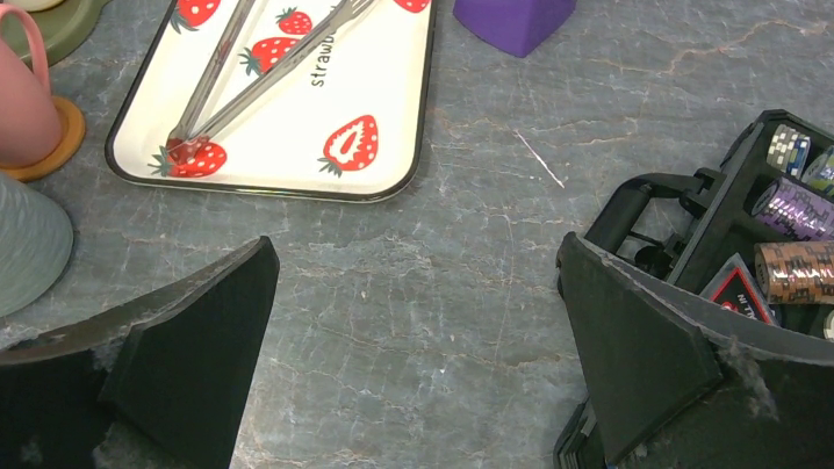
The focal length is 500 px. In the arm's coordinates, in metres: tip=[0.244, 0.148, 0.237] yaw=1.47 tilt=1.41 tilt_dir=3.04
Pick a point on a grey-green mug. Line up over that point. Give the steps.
Grey-green mug: pixel (2, 228)
Spot straight below the gripper: (419, 379)
Error right in the image ≈ -0.271 m
Error up in the image ≈ 0.080 m
Image right, in the arm's axes = (cos(yaw), sin(yaw)) = (cos(1.47), sin(1.47)) = (0.101, 0.995)
Image up, in the arm's axes = (-sin(yaw), cos(yaw)) = (-0.995, 0.101)
Move = error right · image right + error up · image up = -0.271 · (0.101, 0.995) + 0.080 · (-0.995, 0.101) = (-0.107, -0.262) m
Target = tip + move = (0.244, 0.148) + (-0.107, -0.262) = (0.137, -0.114) m
Distance to move = √((-0.107)² + (-0.262)²) = 0.283 m
Lined up before the move (within 0.02 m)? 0.283 ≥ 0.02, so no
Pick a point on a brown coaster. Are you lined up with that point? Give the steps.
Brown coaster: pixel (47, 166)
Spot straight below the gripper: (419, 379)
Error right in the image ≈ -0.314 m
Error up in the image ≈ 0.166 m
Image right, in the arm's axes = (cos(yaw), sin(yaw)) = (cos(1.47), sin(1.47)) = (0.101, 0.995)
Image up, in the arm's axes = (-sin(yaw), cos(yaw)) = (-0.995, 0.101)
Move = error right · image right + error up · image up = -0.314 · (0.101, 0.995) + 0.166 · (-0.995, 0.101) = (-0.197, -0.296) m
Target = tip + move = (0.244, 0.148) + (-0.197, -0.296) = (0.047, -0.148) m
Distance to move = √((-0.197)² + (-0.296)²) = 0.356 m
Lined up (within 0.02 m)? 0.356 ≥ 0.02, so no
